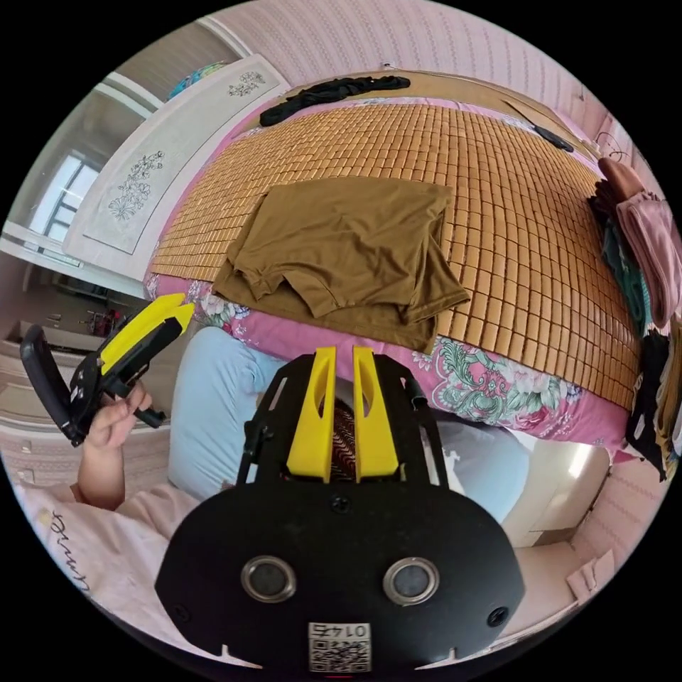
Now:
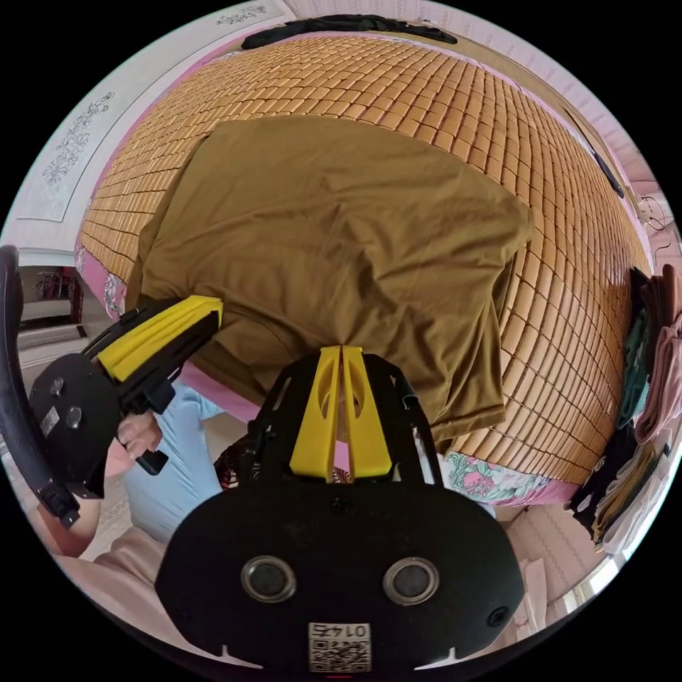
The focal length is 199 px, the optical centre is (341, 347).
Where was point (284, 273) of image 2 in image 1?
[318, 250]
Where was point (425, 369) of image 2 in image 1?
[396, 273]
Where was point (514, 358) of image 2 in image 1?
[465, 265]
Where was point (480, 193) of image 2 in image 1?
[412, 192]
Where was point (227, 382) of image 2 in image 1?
[285, 314]
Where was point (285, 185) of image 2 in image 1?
[315, 214]
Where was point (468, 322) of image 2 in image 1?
[415, 246]
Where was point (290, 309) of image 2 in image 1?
[322, 264]
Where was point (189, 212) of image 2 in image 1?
[263, 233]
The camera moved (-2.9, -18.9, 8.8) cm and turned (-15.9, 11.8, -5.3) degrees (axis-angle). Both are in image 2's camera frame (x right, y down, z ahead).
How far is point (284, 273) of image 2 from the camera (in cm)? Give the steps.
Same point in image 1: (318, 250)
Lens distortion: too large to triangulate
Estimated depth ≈ 16.1 cm
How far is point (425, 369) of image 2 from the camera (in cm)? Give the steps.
Same point in image 1: (396, 273)
Lens distortion: small
Without the rotation = (396, 273) rotated by (15.9, -11.8, 5.3) degrees = (368, 210)
Parallax in y = 210 − 369 = -159 px
Pixels from centre = 210 − 347 = -137 px
Depth = (focal length × move down − pixels from centre × move ahead) ÷ parallax = (199 × (-18.9) − (-137) × 8.8) ÷ (-159) = (-3761.1 − (-1205.6)) ÷ (-159) = -2555.5 ÷ (-159) = 16.1 cm
